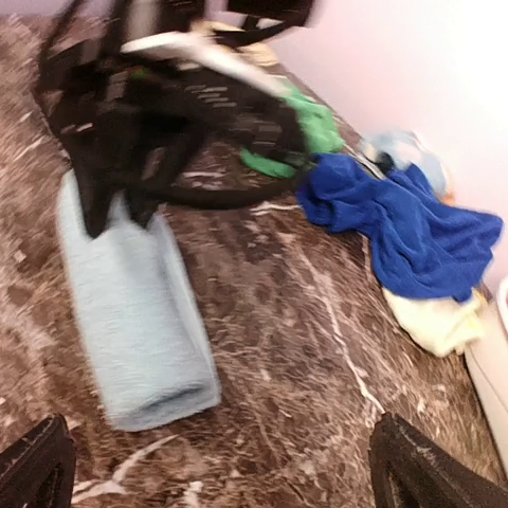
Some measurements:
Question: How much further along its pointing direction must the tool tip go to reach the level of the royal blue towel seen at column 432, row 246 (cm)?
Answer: About 25.4 cm.

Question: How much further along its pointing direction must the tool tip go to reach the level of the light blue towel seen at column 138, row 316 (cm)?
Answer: About 6.9 cm.

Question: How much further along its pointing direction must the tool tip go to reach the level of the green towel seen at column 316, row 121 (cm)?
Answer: About 39.4 cm.

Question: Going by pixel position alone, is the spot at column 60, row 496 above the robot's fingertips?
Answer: No.

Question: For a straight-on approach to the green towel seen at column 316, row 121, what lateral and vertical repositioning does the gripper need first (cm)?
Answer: Right: 11.9 cm; up: 5.6 cm.

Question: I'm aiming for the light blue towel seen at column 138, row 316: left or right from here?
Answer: Left.

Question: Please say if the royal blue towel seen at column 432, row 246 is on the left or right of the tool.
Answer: Right.

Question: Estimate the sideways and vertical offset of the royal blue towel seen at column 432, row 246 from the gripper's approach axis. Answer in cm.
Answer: Right: 22.5 cm; down: 5.3 cm.

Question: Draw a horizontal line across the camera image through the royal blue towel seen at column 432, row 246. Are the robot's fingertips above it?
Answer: No.

